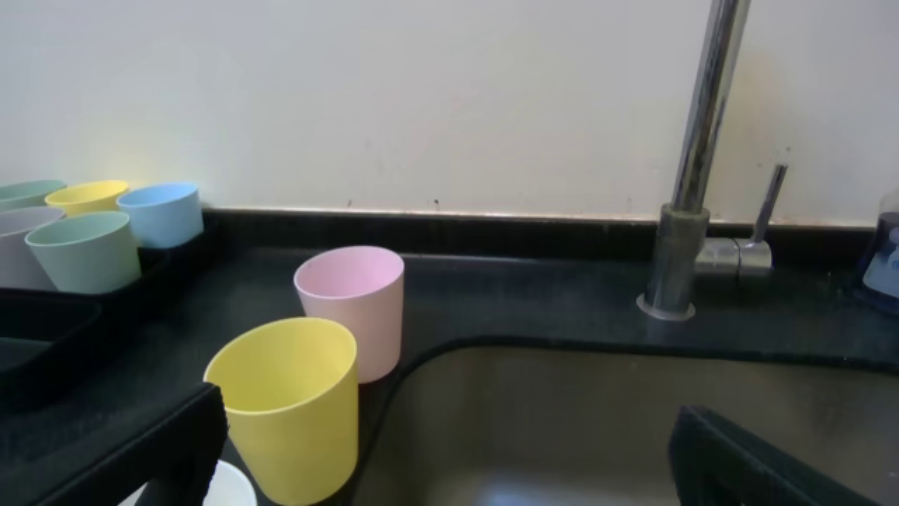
The gripper's remaining advance to be level with the pink cup is 17cm.
Projected onto the approach axis, the distance from the fingertips to the tap comes to 28cm.
In this image, the pink cup sits on the gripper's left.
To bring the tool in line with the tap, nudge it right.
